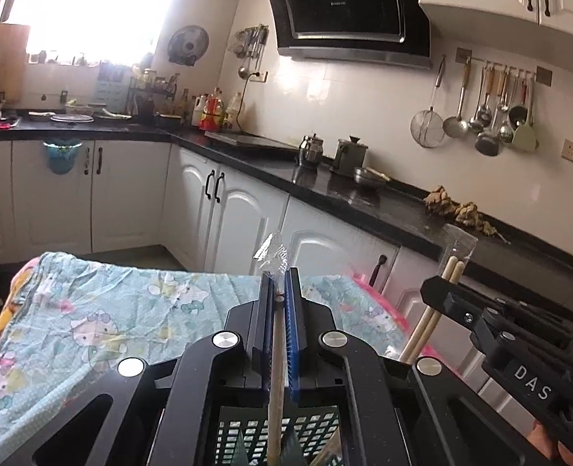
The spot at pixel [37, 183] lies at roughly 97.0 cm from the camera.
The distance from the camera to the spot at pixel [254, 207] comes out to 106.7 cm.
Comparing the spot at pixel [326, 26] with the spot at pixel [343, 240], the nearer to the camera is the spot at pixel [343, 240].
Measured in 3D, the distance from the spot at pixel [488, 357] to the spot at pixel [326, 26] is 152.5 cm.
The vector from the spot at pixel [37, 183] to the spot at pixel [465, 74] has a length of 187.7 cm.
The z-distance from the camera to the spot at pixel [24, 258] is 103.2 cm.
